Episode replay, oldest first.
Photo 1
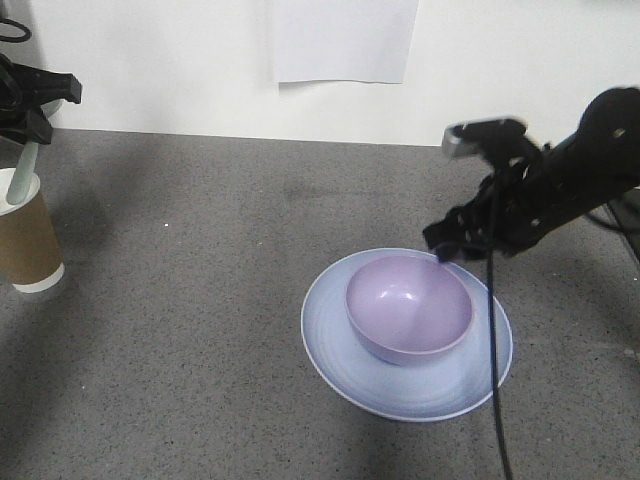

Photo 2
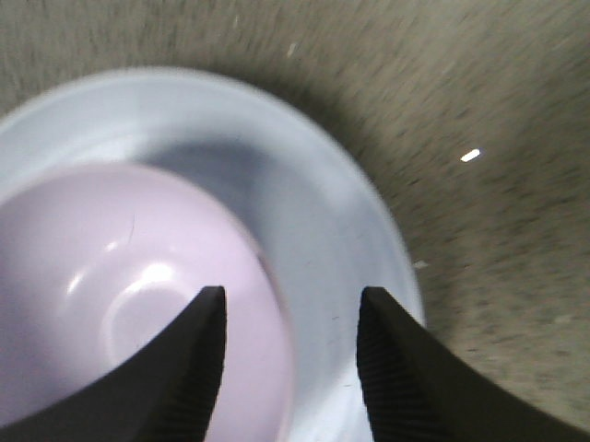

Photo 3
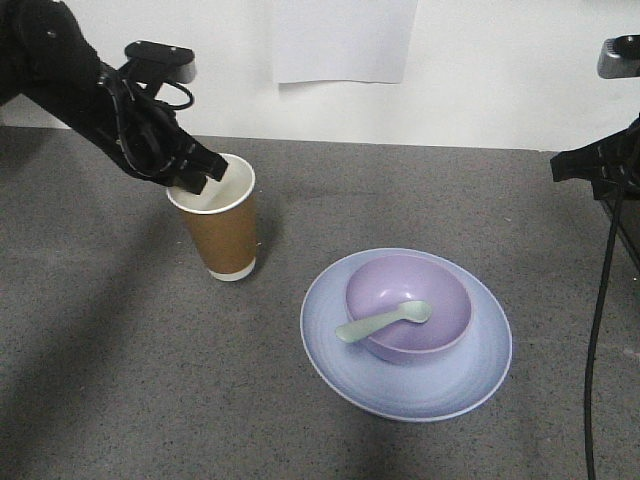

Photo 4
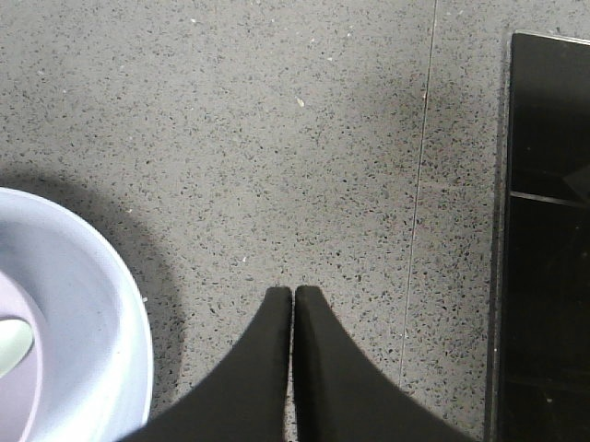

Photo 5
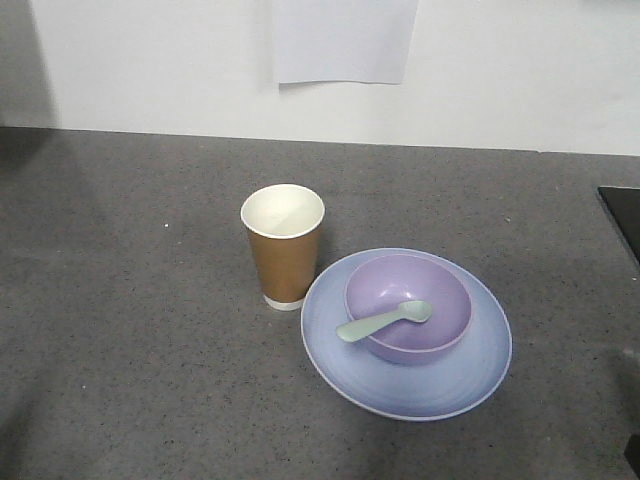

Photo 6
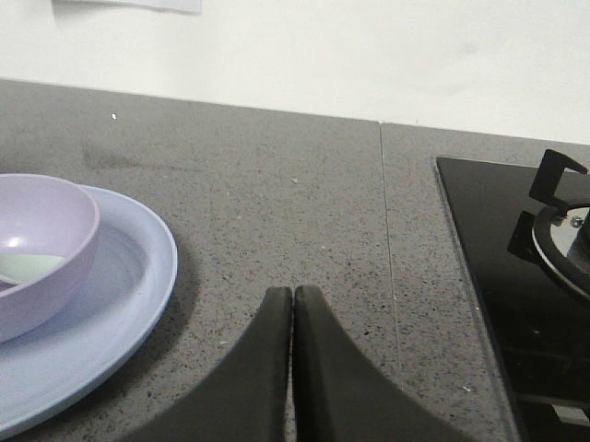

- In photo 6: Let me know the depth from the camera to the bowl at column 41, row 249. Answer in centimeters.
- Its depth is about 33.4 cm.
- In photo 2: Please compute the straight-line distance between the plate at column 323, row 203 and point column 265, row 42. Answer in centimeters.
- approx 8.8 cm
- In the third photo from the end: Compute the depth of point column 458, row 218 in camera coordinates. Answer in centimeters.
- Looks like 31.6 cm.
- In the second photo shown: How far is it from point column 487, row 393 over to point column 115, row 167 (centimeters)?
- Around 13.2 cm.
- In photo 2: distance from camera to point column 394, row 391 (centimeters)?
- 8.7 cm, roughly.
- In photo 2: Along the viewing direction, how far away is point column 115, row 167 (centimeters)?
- I'd estimate 15.7 cm.
